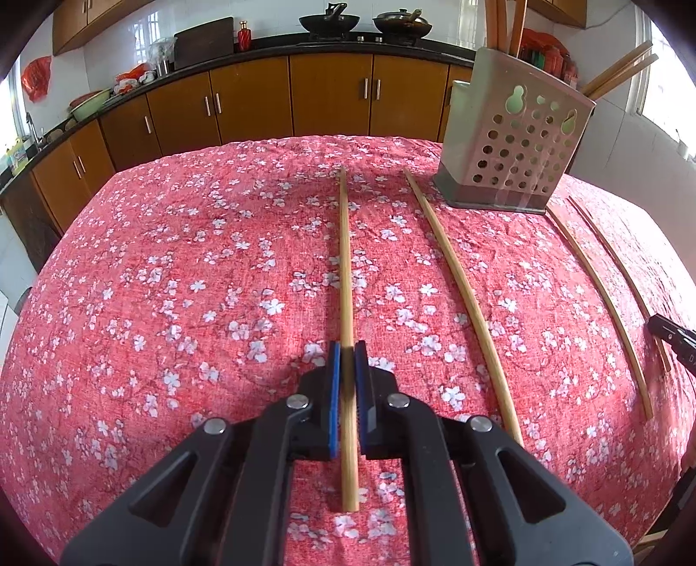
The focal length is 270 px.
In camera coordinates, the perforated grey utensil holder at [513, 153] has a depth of 173 mm.
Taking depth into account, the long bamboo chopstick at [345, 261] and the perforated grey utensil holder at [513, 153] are 171 mm apart.
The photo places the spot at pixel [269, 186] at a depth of 229 mm.
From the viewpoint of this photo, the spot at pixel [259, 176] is 242 mm away.
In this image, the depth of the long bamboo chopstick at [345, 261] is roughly 165 mm.
